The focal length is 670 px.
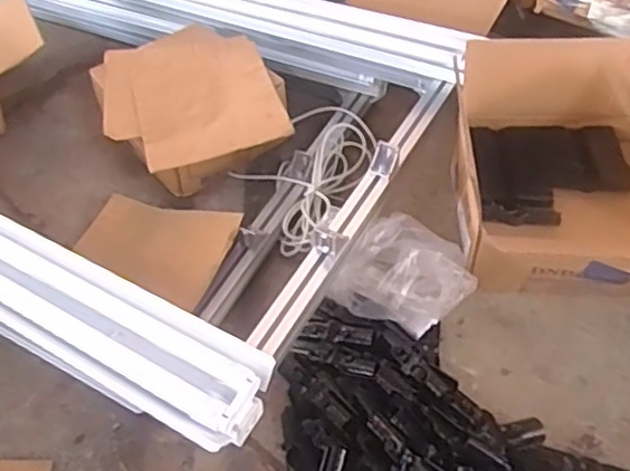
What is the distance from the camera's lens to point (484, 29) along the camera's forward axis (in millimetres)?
1363

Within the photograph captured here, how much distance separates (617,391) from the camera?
98.7cm

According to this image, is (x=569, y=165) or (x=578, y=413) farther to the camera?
(x=569, y=165)

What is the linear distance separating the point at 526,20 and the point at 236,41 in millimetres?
695

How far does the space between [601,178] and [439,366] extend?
16.51 inches

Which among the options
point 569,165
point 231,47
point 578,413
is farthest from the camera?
point 231,47

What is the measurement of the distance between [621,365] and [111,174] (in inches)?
36.86

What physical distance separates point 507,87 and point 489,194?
8.25 inches

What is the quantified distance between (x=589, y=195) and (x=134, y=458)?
0.791 meters

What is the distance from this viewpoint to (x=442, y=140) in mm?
1277

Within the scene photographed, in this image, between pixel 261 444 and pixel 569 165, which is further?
pixel 569 165

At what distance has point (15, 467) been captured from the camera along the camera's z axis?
0.964 m

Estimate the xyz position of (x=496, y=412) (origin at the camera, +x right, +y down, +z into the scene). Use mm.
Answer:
(242, 233, 971)

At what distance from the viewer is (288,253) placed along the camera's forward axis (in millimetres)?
1170

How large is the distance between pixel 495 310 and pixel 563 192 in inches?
8.77

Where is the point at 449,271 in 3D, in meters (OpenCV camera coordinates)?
(0.194, 0.048, 1.012)

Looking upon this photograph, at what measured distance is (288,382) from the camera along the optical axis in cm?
99.5

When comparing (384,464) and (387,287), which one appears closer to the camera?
(384,464)

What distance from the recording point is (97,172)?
1322mm

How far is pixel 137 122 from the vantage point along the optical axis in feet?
3.985

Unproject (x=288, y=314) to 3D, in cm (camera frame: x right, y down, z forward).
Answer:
(-3.7, 10.0, 91.4)

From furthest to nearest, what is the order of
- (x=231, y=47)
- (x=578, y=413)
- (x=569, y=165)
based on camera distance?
(x=231, y=47) → (x=569, y=165) → (x=578, y=413)

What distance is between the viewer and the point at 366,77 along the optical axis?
1.348 meters
